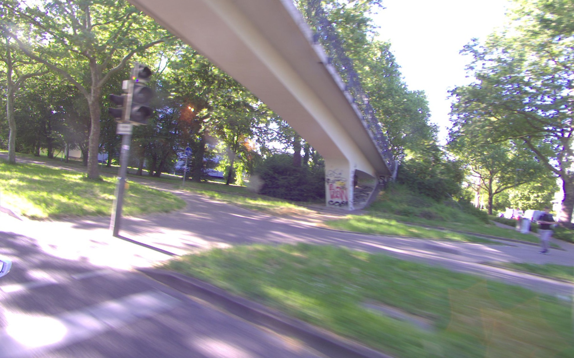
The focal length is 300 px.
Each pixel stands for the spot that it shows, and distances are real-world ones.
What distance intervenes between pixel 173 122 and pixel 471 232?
27716mm

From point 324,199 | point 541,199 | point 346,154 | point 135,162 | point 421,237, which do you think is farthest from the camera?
point 541,199

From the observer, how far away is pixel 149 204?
10854 millimetres

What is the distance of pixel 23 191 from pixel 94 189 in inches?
124

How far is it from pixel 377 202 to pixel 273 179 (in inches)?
329

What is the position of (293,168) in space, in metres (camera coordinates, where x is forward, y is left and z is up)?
(21.34, -0.36, 1.29)

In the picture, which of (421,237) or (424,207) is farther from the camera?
(424,207)

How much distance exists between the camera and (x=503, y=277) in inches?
269

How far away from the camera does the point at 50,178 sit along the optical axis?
1570 centimetres

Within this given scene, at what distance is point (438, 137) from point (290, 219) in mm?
19735

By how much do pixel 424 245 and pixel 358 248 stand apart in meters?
3.92

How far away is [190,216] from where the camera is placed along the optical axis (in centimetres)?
1009

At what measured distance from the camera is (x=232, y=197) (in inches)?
707

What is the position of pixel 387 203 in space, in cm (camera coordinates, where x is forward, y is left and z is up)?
(2113, -710, -114)

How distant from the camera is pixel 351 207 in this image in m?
19.3

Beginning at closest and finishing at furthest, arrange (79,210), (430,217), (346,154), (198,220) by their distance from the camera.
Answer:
(79,210) < (198,220) < (346,154) < (430,217)

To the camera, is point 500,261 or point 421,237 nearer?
point 500,261

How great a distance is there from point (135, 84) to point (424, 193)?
23.5 meters

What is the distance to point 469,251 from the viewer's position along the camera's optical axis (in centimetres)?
997

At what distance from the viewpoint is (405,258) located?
750cm

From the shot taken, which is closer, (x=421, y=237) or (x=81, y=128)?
(x=421, y=237)

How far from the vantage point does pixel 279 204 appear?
16614mm

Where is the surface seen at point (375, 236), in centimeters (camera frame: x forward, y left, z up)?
(1025, -301, -167)
